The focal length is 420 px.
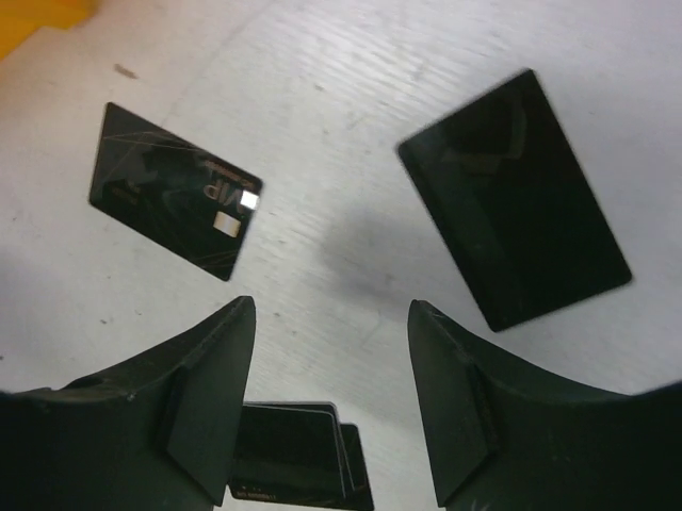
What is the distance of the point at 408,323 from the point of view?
5.79 inches

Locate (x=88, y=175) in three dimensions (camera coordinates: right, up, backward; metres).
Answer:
(-0.123, 0.039, -0.205)

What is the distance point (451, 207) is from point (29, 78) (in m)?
0.206

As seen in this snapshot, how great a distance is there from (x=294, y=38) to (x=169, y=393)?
13.7 cm

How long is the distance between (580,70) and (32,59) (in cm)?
23.2

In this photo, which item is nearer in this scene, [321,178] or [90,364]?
[321,178]

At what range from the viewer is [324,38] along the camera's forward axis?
15.5cm

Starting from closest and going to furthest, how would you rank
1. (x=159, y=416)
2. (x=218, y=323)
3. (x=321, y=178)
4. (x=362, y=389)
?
(x=159, y=416) < (x=218, y=323) < (x=321, y=178) < (x=362, y=389)

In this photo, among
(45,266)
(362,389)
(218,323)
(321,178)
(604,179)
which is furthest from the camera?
(45,266)

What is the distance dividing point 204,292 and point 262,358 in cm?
4.3

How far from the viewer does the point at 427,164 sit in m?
0.158

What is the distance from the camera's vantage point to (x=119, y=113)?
0.190 metres

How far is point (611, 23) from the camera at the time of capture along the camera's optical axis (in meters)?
0.130

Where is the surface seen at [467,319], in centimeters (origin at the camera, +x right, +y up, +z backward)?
(5.2, -2.7, -17.1)

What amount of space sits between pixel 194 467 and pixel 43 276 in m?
0.205

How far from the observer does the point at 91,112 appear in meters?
0.194

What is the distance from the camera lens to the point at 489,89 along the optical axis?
144 millimetres

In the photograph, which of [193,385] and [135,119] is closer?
[193,385]

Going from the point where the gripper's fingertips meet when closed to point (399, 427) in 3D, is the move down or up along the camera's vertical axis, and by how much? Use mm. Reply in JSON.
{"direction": "down", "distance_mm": 62}

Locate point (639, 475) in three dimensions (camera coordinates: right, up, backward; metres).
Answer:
(0.030, -0.022, -0.042)

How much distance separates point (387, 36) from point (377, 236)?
2.92 inches

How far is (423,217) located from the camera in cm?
16.4

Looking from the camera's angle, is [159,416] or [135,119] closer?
[159,416]

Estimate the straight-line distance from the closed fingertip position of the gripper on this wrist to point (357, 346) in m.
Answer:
0.047

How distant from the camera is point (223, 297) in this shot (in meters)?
0.203

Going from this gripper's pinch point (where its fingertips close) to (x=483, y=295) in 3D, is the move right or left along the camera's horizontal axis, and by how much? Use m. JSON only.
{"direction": "right", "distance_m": 0.060}

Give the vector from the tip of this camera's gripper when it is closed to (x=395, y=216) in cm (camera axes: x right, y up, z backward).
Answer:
(2.6, 3.4, -1.8)
